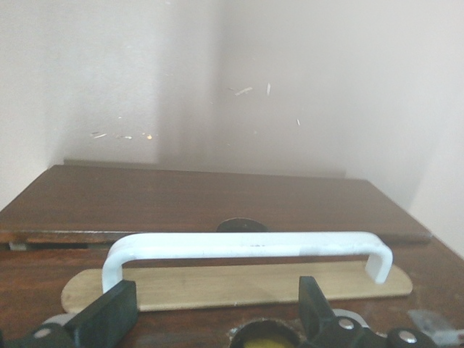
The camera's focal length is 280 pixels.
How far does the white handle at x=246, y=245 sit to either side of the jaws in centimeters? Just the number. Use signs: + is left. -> -1.7
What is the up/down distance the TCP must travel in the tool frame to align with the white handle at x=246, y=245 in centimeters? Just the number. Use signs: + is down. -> -2.9
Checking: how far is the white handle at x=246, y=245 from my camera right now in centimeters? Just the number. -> 14.5
